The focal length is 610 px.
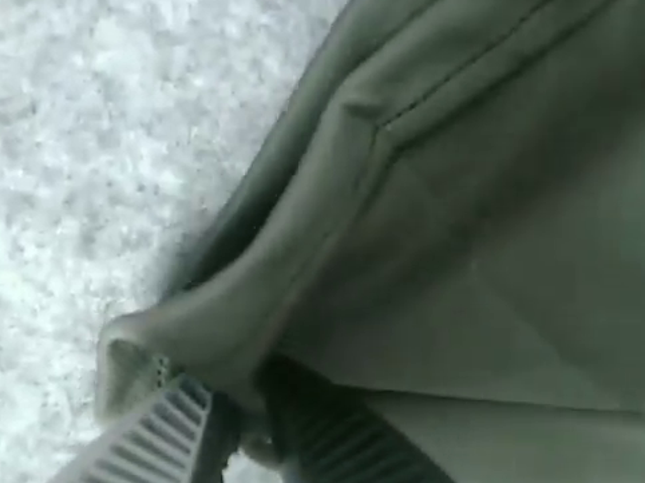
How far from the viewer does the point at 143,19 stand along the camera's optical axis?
0.302 feet

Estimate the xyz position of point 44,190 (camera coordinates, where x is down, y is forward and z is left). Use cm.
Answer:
(-0.9, 10.3, 4.8)

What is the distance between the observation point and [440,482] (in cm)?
8.6

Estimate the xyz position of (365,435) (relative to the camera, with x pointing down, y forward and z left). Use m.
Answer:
(0.030, 0.095, -0.007)

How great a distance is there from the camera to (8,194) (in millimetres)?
103

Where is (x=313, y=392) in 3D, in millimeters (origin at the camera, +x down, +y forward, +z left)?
(27, 107, 2)

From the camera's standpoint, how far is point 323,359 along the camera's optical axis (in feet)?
0.418

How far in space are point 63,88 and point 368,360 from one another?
0.257 ft

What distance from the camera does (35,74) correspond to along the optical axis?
0.308ft

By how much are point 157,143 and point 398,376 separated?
0.070 meters

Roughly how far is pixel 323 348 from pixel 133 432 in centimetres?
4.5

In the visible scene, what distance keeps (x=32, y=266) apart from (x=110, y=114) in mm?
33

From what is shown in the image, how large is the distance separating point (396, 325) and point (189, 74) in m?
0.064

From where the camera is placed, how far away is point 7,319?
112mm

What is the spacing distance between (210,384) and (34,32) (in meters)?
0.067

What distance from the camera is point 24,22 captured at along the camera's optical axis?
0.090 meters

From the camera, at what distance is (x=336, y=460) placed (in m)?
0.090

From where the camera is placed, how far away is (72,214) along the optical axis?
105 millimetres
